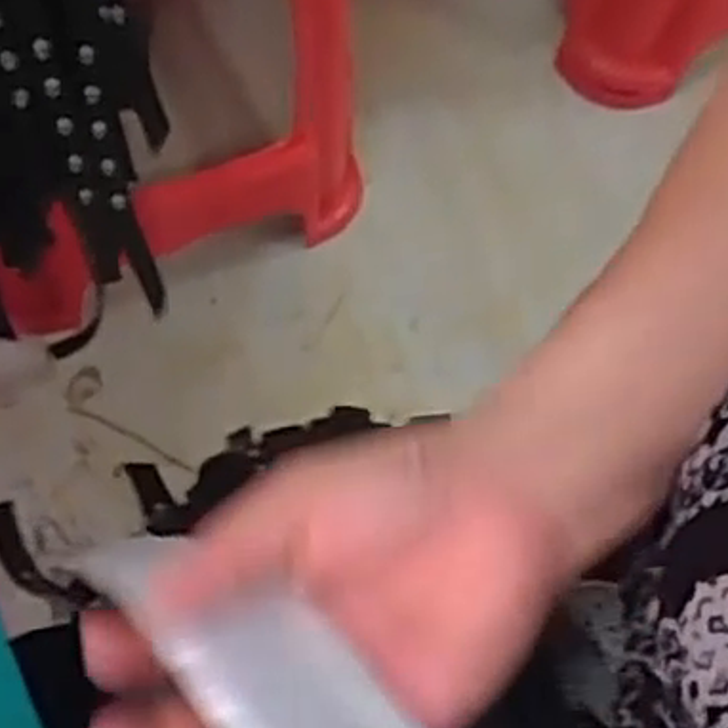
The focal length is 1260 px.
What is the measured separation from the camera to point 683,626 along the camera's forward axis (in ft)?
0.91

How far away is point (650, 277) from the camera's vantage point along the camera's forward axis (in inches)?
15.07

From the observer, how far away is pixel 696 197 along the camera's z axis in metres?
0.39

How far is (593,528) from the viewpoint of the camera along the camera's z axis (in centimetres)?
35.6

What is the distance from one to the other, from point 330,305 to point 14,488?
0.37m

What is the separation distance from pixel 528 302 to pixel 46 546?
55.9 cm

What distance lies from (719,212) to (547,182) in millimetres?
1055

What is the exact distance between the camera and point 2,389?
121.7cm

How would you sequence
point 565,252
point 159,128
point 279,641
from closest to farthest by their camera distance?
point 279,641 < point 159,128 < point 565,252

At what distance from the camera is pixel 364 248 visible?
134.6 cm

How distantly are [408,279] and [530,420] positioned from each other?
3.205ft

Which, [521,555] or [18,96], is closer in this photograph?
[521,555]

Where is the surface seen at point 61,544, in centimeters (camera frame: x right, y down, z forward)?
(-28.2, 16.7, 114.4)

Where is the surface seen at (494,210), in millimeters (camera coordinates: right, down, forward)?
(135, -158, 1394)

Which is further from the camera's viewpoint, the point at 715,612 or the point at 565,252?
the point at 565,252

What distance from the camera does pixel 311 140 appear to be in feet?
3.96

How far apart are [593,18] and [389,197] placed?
10.38 inches

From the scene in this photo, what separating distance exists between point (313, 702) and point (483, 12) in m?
1.34

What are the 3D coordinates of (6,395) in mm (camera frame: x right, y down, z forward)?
(-351, 30, 1215)

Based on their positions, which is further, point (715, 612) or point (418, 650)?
point (418, 650)

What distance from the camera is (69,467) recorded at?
118.3 centimetres

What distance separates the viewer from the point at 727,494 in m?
0.27

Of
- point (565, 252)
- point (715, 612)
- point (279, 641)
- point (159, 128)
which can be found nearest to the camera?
point (715, 612)
